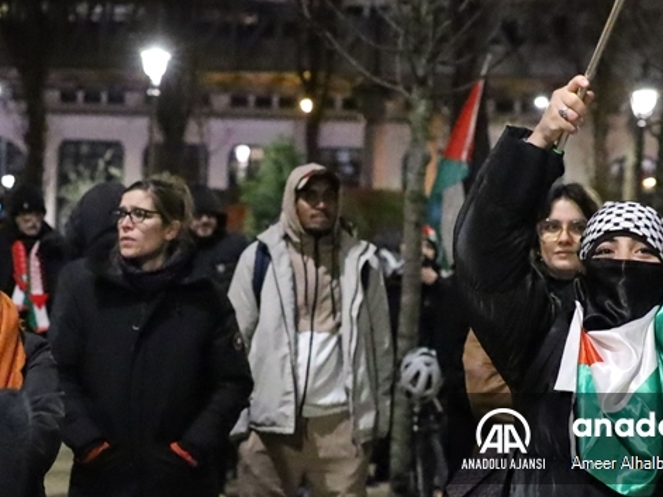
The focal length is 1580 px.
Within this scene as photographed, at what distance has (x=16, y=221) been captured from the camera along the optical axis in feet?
37.9

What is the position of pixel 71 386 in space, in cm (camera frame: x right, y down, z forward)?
(-97, 51, 587)

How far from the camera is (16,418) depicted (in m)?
2.78

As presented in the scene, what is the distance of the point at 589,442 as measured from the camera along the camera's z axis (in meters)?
3.85

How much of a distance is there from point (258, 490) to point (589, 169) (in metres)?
40.0

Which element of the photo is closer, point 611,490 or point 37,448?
point 37,448

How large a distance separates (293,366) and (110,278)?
49.3 inches

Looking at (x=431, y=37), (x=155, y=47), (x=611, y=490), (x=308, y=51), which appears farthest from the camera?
(x=308, y=51)

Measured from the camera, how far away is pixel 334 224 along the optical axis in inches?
277

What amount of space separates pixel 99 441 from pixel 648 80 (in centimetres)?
2632

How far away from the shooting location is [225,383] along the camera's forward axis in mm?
6002

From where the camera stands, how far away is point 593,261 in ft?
13.1

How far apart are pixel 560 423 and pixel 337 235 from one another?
323 cm

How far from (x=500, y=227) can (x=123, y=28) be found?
183 feet

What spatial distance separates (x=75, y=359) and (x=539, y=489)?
8.00 ft

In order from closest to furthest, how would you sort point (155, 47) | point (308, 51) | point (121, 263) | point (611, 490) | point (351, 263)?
point (611, 490), point (121, 263), point (351, 263), point (155, 47), point (308, 51)

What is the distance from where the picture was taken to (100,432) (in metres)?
5.80

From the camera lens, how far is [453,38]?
37.1ft

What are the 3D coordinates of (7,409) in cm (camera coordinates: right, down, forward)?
(-57, 28, 279)

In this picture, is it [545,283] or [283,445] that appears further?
[283,445]

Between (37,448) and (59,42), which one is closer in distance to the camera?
(37,448)

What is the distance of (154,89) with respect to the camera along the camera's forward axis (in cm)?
1891

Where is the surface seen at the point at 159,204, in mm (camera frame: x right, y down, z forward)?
(-635, -161, 5846)
